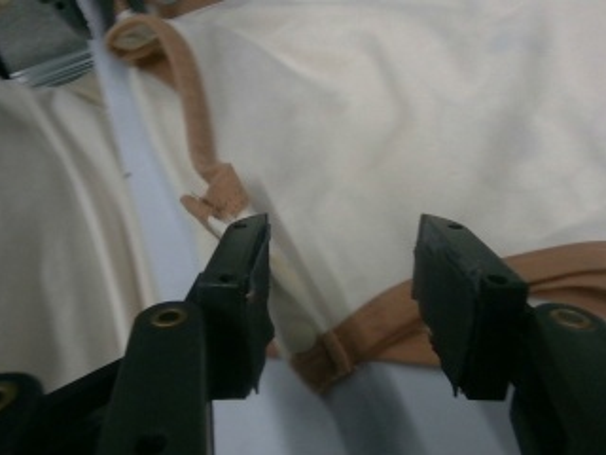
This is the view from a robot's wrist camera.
farther of point (491, 124) and point (375, 302): point (491, 124)
distance camera to point (271, 364): 0.131 m
sensor-to-point (137, 177) distance: 0.171 m
point (137, 177) ↔ point (205, 376) distance: 0.136 m
